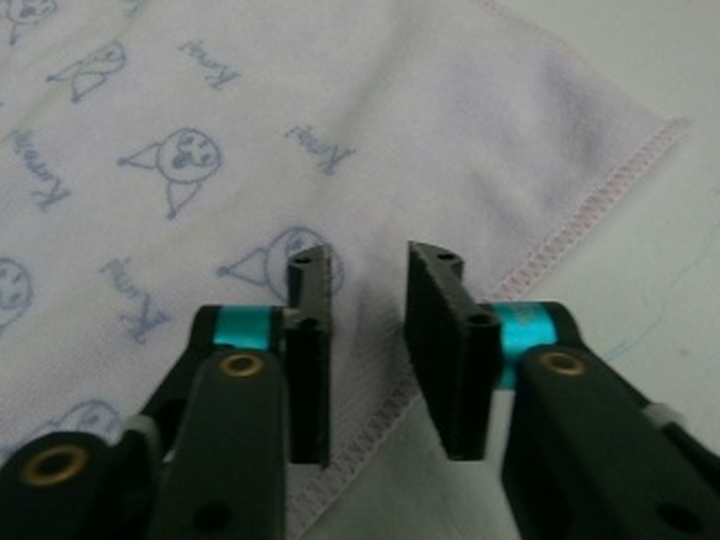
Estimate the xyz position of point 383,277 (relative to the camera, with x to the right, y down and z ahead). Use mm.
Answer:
(5, 2, 102)

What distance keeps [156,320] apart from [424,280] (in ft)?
0.215

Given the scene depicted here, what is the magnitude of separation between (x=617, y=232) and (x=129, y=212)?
0.407 ft

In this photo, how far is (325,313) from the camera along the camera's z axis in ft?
0.245

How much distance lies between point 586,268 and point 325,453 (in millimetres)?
76

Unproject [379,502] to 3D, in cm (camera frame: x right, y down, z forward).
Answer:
(0.4, 4.6, 9.6)

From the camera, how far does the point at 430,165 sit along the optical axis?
0.133 metres

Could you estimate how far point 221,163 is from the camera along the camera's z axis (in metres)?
0.135

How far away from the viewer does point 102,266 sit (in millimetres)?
120

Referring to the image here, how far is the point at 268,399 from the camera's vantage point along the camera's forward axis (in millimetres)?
61

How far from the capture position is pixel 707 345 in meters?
0.110

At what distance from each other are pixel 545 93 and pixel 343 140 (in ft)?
0.196

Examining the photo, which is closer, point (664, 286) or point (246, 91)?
point (664, 286)

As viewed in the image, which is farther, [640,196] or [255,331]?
[640,196]

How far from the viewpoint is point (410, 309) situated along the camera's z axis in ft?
0.308

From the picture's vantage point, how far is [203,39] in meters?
0.159

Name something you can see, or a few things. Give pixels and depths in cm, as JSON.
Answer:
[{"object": "towel", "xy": [181, 111], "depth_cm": 14.4}]

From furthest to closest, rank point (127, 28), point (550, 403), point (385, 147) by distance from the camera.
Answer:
point (127, 28)
point (385, 147)
point (550, 403)
